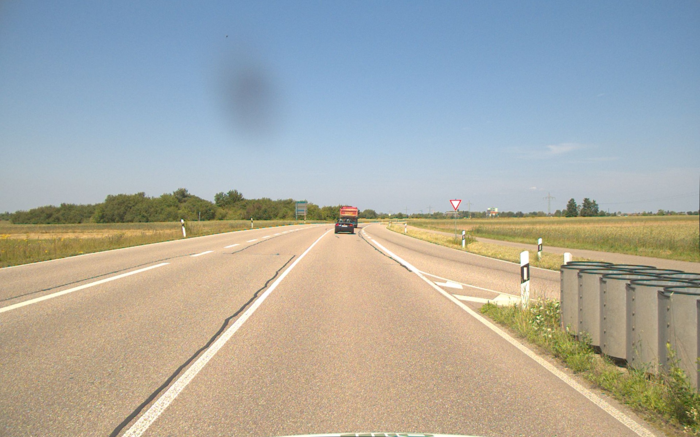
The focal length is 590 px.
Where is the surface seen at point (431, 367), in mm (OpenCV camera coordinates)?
(780, 1501, 6083)

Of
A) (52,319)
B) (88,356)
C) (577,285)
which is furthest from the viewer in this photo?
(52,319)

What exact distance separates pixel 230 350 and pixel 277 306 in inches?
130

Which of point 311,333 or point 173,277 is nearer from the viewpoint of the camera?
point 311,333

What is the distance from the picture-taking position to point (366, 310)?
9.64m

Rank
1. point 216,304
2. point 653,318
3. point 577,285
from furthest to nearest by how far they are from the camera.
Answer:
point 216,304 → point 577,285 → point 653,318

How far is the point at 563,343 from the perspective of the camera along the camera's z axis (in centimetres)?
649

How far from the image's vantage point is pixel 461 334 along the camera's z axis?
25.8 feet

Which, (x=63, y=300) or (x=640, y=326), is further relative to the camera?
(x=63, y=300)

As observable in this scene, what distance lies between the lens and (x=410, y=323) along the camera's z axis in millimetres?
8520

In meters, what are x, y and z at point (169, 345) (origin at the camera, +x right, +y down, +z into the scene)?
(-2.19, 1.47, 6.91)

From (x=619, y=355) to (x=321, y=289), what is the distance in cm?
699

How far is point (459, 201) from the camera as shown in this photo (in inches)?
1586

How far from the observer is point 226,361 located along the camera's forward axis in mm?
6206

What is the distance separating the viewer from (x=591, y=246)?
31396 millimetres

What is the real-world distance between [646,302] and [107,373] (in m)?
5.22

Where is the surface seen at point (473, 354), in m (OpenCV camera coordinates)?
(1.33, 1.51, 6.68)

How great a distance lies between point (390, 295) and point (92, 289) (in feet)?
19.7

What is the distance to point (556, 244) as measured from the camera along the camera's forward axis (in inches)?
1367

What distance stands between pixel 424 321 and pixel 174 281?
6871 mm

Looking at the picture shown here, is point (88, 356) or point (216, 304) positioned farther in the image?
point (216, 304)

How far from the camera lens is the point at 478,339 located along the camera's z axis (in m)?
7.50

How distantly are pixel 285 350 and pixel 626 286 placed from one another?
12.3 ft
